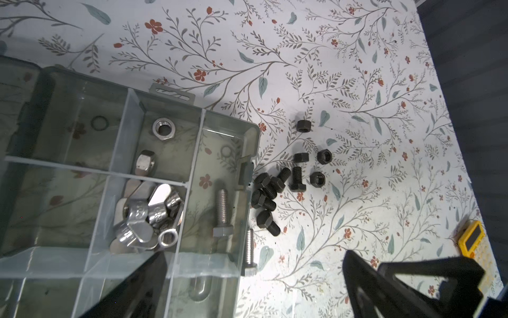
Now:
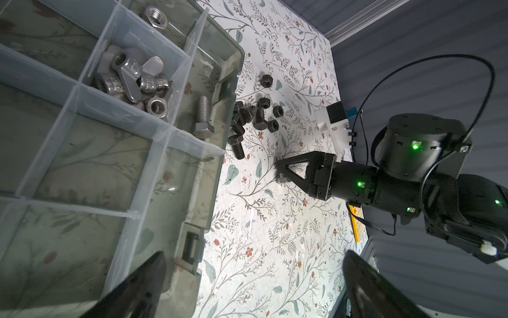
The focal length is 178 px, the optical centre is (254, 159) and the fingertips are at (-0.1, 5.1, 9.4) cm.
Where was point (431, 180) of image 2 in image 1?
out of view
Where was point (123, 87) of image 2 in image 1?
[133, 234]
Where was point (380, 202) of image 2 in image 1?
out of view
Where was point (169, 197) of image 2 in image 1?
[198, 303]
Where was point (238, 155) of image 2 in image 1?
[272, 232]
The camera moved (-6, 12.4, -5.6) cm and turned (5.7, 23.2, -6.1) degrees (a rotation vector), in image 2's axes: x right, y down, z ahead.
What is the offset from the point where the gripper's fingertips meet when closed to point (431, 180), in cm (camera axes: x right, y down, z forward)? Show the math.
In image 1: out of view, so can't triangulate
Depth by eye ≈ 20.7 cm
Right of the camera ≈ 20.7 cm
Down from the camera ≈ 2.3 cm
Offset = (right, down, depth) − fingertips = (20.7, 2.3, 20.7) − (-0.1, 5.1, 9.4) = (20.8, -2.8, 11.3) cm
Is that point where the fingertips would close? no
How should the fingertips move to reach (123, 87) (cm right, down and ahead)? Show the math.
In image 1: (133, 234)
Lens distortion: small
With the camera's turn undone = (133, 234) rotated by (-5.7, -23.2, 6.1) degrees = (-58, 280)
Disparity in y = 280 − 87 = 193 px
Pixels from centre = 280 − 159 = 121 px
Depth = (focal length × move down − pixels from centre × move ahead) / disparity = (178 × 12.4 − 121 × (-5.6)) / 193 = (2207.2 − (-677.6)) / 193 = 2884.8 / 193 = 14.9 cm
Right of the camera ≈ -10.9 cm
Down from the camera ≈ -5.6 cm
Offset = (right, down, depth) − fingertips = (-10.9, -5.6, 14.9) − (-0.1, 5.1, 9.4) = (-10.8, -10.7, 5.5) cm
Is that point where the fingertips would close? no
